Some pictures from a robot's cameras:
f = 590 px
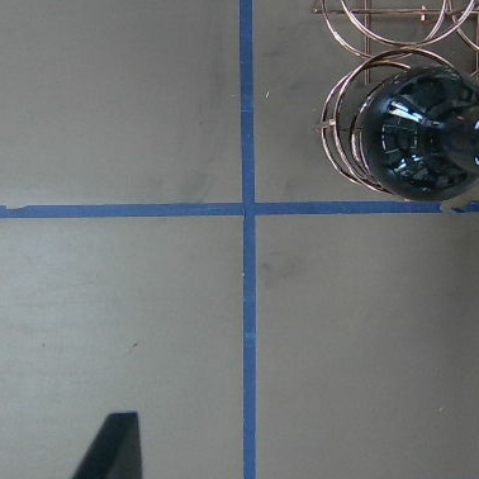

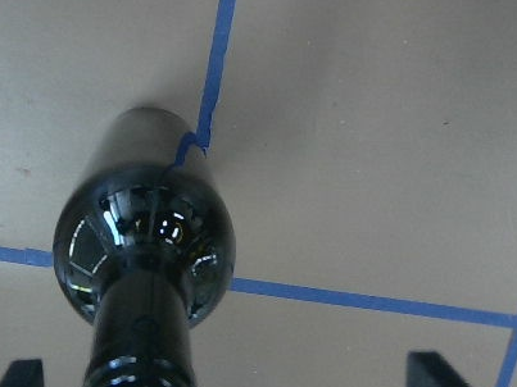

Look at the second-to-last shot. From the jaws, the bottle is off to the right as seen in the photo.
